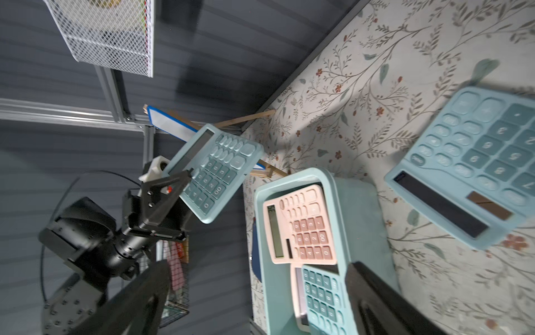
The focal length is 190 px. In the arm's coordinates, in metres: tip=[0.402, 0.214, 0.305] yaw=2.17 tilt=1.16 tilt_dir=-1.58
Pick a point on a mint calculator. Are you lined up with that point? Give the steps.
Mint calculator: at (329, 315)
Spot straight below the gripper: (458, 223)
Offset right in the image ≈ -0.144 m
Offset up in the image ≈ -0.158 m
Image right, in the arm's axes = (cos(yaw), sin(yaw)) = (cos(2.17), sin(2.17)) = (-0.564, 0.826)
Image up, in the arm's axes = (-sin(yaw), cos(yaw)) = (-0.826, -0.564)
Move = offset right · image right + offset up · image up = -0.144 · (-0.564, 0.826) + (-0.158) · (-0.826, -0.564) = (0.212, -0.030) m
New position = tip + move = (0.402, 0.214) + (0.212, -0.030) = (0.614, 0.184) m
Distance to move = √(0.212² + (-0.030)²) = 0.214 m
Lined up (within 0.02 m)? 0.214 ≥ 0.02, so no
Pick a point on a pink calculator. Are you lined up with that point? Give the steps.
Pink calculator: at (298, 229)
Spot straight below the gripper: (458, 223)
Offset right in the image ≈ -0.196 m
Offset up in the image ≈ -0.039 m
Image right, in the arm's axes = (cos(yaw), sin(yaw)) = (cos(2.17), sin(2.17)) = (-0.564, 0.826)
Image up, in the arm's axes = (-sin(yaw), cos(yaw)) = (-0.826, -0.564)
Move = offset right · image right + offset up · image up = -0.196 · (-0.564, 0.826) + (-0.039) · (-0.826, -0.564) = (0.143, -0.140) m
New position = tip + move = (0.402, 0.214) + (0.143, -0.140) = (0.545, 0.074) m
Distance to move = √(0.143² + (-0.140)²) = 0.200 m
Lined up (within 0.02 m)? 0.200 ≥ 0.02, so no
